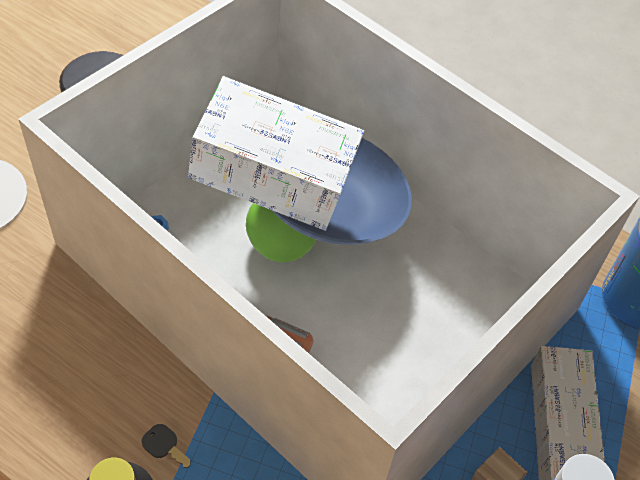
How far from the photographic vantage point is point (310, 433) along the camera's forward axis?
681 millimetres

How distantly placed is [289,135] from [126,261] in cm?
16.9

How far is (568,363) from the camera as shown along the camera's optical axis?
78.5 cm

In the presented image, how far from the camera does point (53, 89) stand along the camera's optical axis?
0.99 m

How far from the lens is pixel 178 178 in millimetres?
924

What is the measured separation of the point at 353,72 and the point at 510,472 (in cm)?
39.4

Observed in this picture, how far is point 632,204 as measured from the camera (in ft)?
2.37

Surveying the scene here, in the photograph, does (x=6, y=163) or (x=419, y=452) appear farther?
(x=6, y=163)

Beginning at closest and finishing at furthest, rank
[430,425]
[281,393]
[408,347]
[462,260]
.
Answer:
[430,425] → [281,393] → [408,347] → [462,260]

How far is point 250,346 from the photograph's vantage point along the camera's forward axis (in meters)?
0.66

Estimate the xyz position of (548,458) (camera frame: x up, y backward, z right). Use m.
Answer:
(-0.176, -0.737, 0.184)

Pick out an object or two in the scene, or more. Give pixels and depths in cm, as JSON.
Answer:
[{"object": "key", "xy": [163, 444], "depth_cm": 75.6}]

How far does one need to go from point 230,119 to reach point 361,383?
25.6cm

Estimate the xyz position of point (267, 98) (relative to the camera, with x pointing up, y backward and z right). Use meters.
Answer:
(0.115, -0.746, -0.043)

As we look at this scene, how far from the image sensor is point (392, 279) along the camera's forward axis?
867mm

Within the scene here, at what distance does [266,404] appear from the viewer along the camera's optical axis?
71.3cm

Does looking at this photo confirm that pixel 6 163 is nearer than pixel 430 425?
No

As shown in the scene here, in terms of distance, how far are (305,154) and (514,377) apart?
0.911 feet
